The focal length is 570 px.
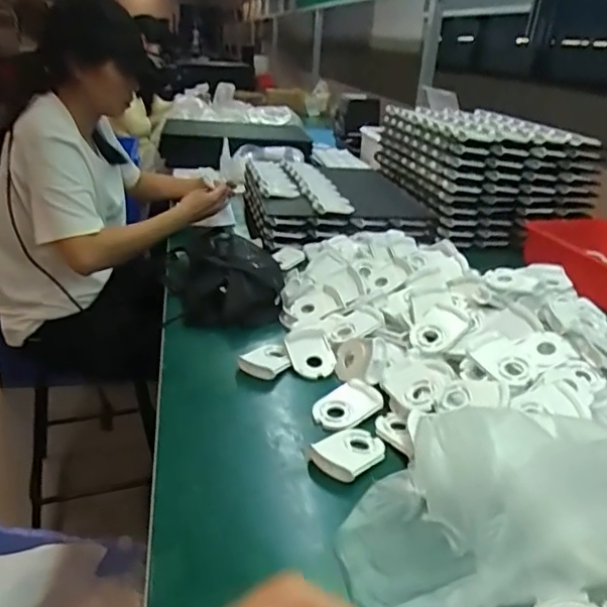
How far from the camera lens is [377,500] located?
20.70 inches

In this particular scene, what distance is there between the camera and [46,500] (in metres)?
1.531

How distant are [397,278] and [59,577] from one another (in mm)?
903

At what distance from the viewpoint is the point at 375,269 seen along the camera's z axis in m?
0.969

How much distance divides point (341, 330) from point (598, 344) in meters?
0.340

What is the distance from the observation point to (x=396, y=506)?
1.710ft

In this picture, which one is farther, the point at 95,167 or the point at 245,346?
the point at 95,167

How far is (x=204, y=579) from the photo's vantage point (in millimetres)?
460

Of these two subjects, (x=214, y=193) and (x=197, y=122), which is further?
(x=197, y=122)

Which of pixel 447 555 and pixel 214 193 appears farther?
pixel 214 193

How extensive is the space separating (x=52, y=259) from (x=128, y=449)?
0.883 metres

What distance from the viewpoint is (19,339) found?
124.4 centimetres

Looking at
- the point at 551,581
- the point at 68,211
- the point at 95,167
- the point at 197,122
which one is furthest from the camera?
the point at 197,122

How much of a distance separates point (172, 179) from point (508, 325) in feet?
3.445

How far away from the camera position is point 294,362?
2.511 ft

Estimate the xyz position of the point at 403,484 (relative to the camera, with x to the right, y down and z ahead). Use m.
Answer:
(0.092, 0.167, 0.522)

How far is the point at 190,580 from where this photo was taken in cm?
45.7

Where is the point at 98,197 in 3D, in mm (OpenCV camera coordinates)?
(-436, -226, 1206)

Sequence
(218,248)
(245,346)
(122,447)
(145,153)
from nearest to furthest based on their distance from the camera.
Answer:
(245,346) < (218,248) < (122,447) < (145,153)

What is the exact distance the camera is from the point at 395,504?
52.2cm

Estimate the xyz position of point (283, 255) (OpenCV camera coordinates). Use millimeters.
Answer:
(-40, -98, 1167)

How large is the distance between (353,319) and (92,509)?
1.133 meters

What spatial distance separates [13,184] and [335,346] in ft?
2.401
